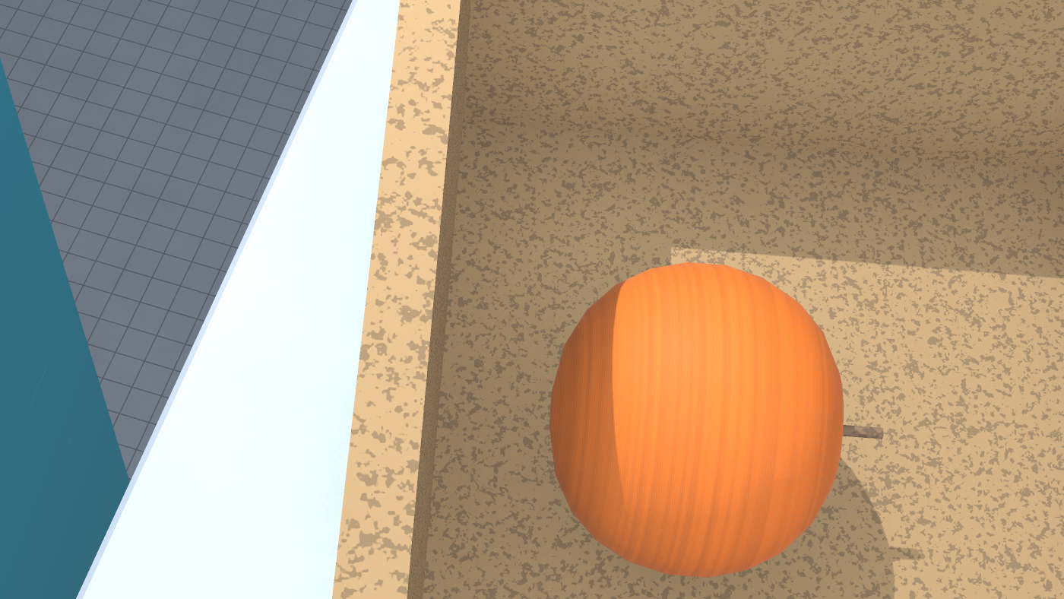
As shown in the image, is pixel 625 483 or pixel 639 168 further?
pixel 639 168

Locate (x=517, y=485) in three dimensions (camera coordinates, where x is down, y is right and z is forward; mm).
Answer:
(44, -3, 406)

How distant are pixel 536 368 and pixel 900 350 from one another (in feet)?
0.305

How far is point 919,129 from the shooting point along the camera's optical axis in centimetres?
45.3

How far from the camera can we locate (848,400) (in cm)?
42.5

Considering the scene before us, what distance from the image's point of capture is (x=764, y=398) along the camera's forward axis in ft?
1.141

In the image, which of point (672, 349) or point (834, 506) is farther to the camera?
point (834, 506)

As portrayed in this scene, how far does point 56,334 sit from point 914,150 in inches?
24.14

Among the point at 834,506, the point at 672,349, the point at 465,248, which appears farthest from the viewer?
the point at 465,248

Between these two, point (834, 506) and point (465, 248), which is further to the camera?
point (465, 248)

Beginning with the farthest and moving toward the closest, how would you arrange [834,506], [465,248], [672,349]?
[465,248], [834,506], [672,349]

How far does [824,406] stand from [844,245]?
101 mm

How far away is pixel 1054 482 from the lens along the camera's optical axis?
0.417 m

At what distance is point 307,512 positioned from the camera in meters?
0.402

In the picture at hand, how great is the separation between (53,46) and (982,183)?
1.150m

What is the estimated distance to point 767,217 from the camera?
451 millimetres

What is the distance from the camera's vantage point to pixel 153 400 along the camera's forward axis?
4.267 feet

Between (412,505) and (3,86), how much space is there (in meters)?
0.624

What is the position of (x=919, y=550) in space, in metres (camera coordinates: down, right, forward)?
(0.060, 0.092, 0.405)

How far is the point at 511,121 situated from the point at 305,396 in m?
0.096

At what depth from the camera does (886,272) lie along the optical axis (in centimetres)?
44.5

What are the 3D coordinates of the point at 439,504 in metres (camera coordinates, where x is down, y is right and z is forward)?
(0.048, -0.022, 0.402)

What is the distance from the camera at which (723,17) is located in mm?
418
